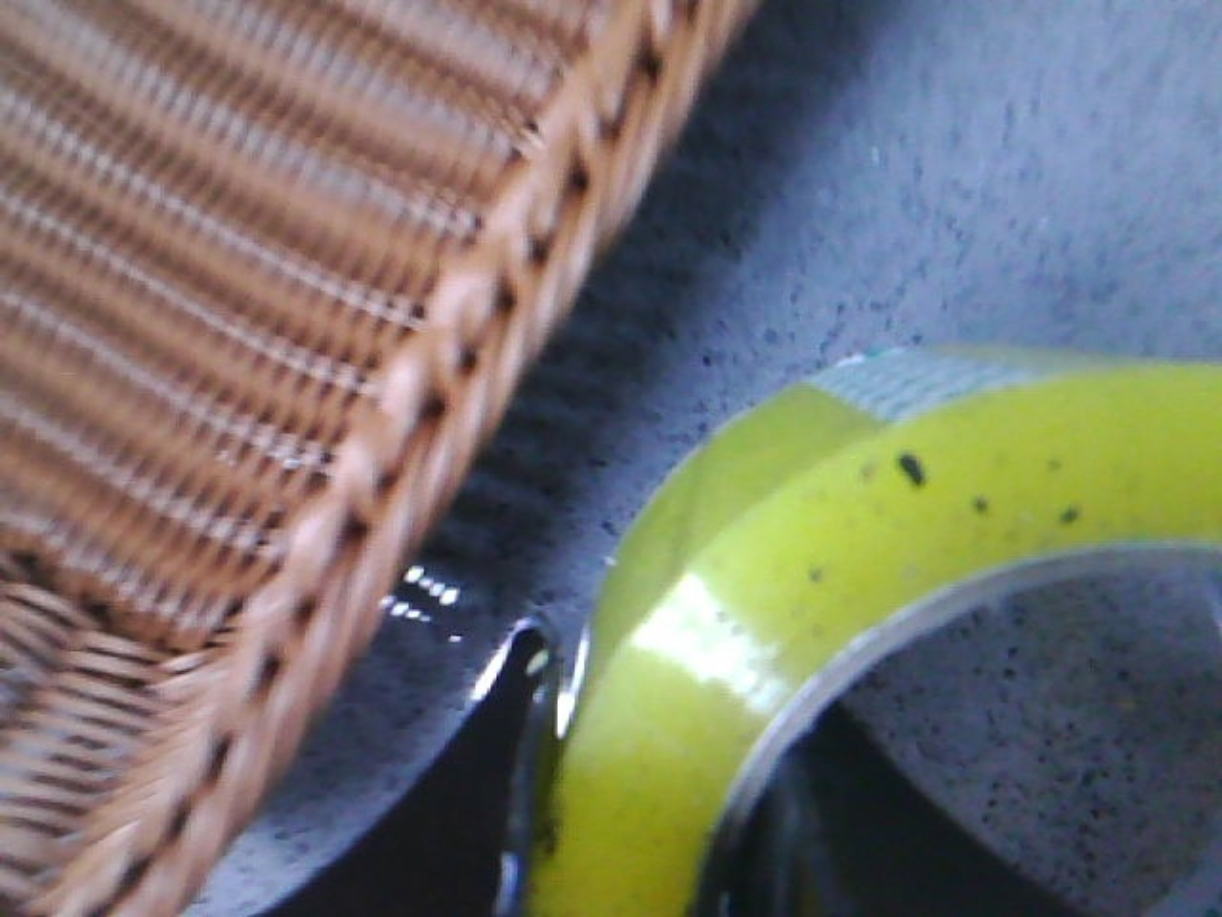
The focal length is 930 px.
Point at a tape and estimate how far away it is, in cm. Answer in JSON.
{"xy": [905, 478], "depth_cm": 8.0}
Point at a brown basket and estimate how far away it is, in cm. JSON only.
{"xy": [302, 228], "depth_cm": 21.1}
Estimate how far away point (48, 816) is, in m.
0.170
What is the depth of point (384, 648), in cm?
20.8
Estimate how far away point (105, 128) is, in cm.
22.2
